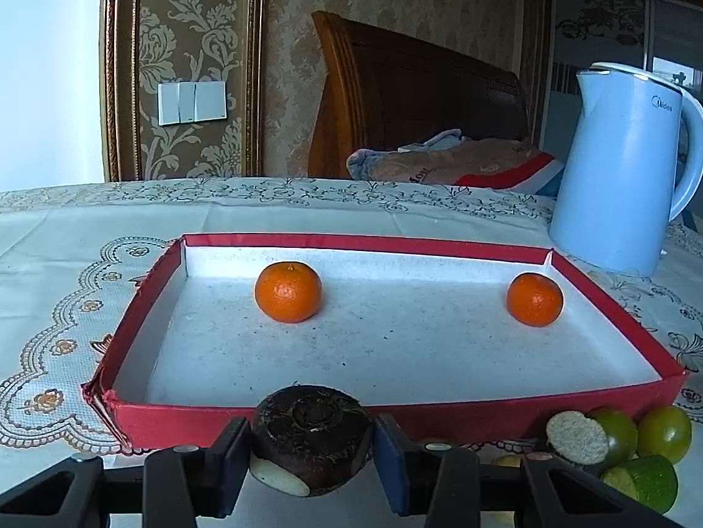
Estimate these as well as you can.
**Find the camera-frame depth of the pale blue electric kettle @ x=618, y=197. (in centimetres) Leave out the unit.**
41.5

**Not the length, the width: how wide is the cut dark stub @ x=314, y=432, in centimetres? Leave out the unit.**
3.5

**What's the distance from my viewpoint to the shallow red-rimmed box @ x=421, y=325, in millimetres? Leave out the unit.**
307

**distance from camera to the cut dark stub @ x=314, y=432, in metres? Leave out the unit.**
0.131

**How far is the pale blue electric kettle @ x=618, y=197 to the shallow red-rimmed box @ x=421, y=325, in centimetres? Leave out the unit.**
31.3

